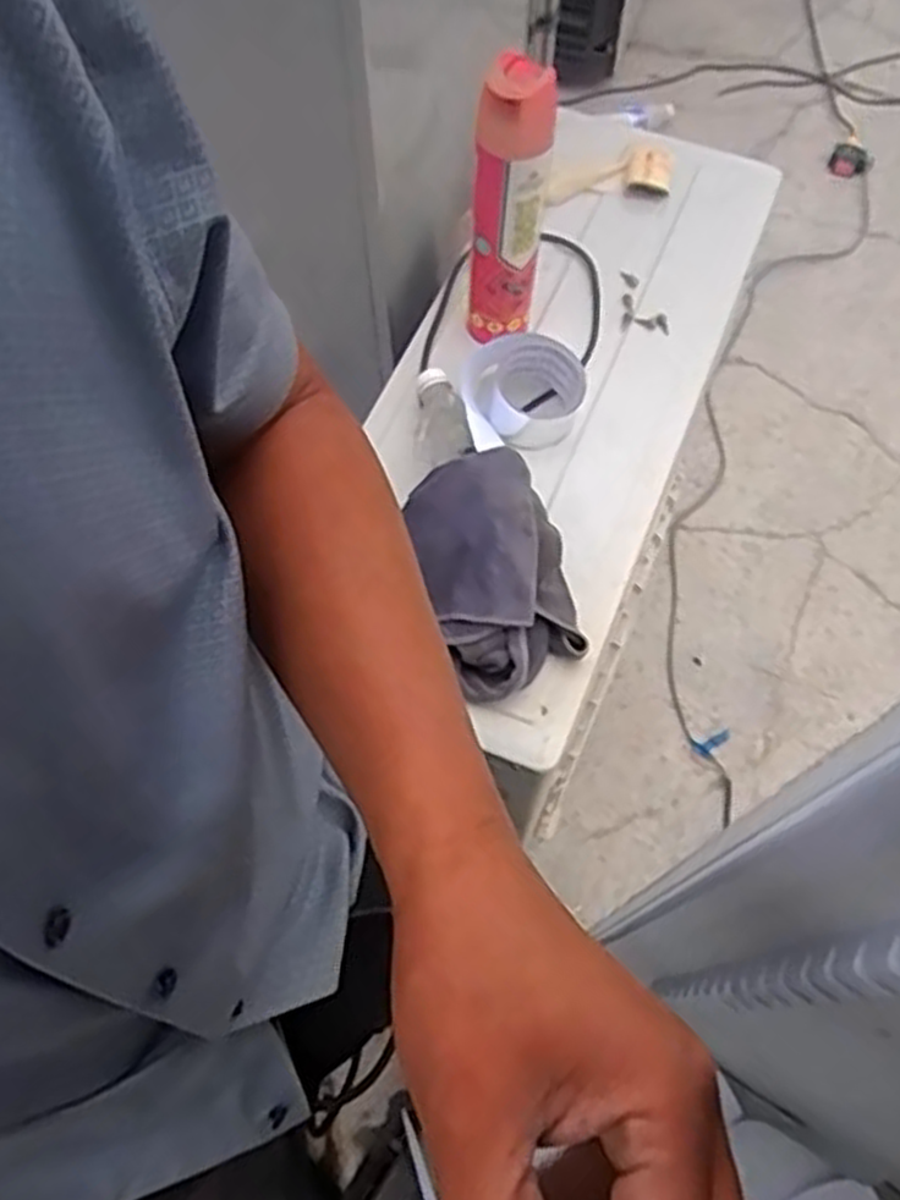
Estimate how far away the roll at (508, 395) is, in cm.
91.2
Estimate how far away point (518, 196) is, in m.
0.811
